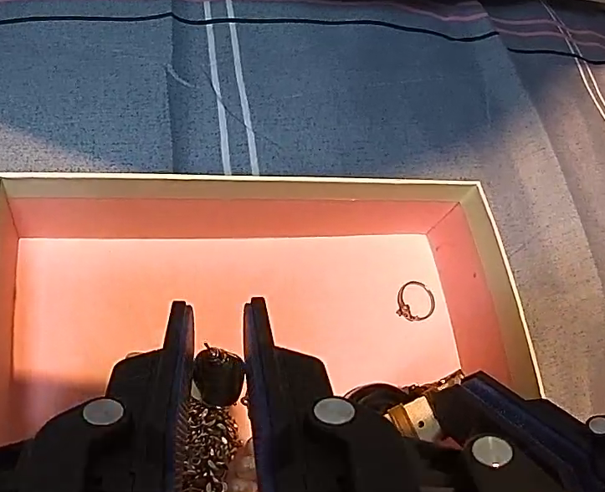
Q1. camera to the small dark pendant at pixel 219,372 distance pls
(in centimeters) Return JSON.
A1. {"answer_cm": 12.6}

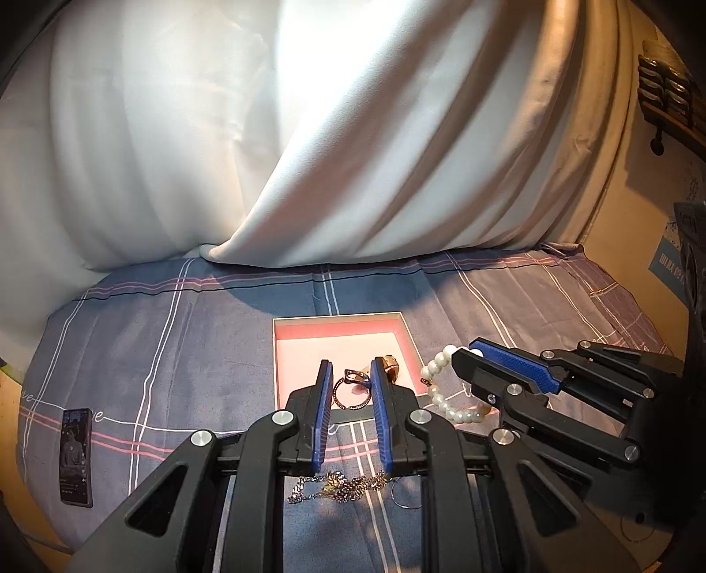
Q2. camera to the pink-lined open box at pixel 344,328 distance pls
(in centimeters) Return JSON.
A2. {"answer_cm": 43.0}

